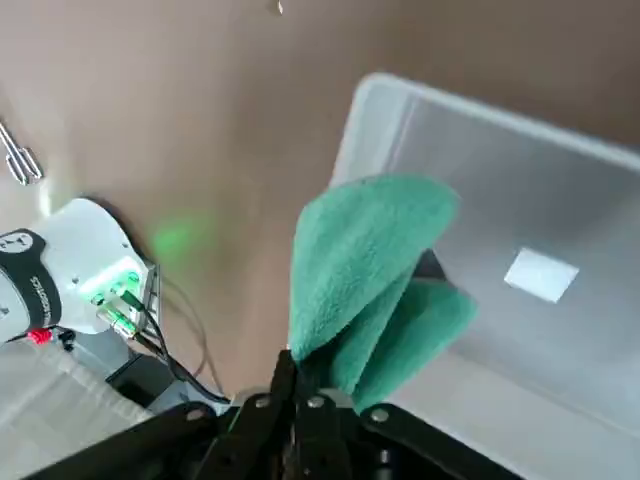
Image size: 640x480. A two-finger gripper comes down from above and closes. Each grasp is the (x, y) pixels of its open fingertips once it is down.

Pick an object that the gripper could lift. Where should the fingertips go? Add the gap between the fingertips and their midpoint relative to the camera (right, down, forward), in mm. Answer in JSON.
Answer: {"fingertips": [[155, 340], [182, 361]], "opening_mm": 59, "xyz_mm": [-249, 171, 627]}

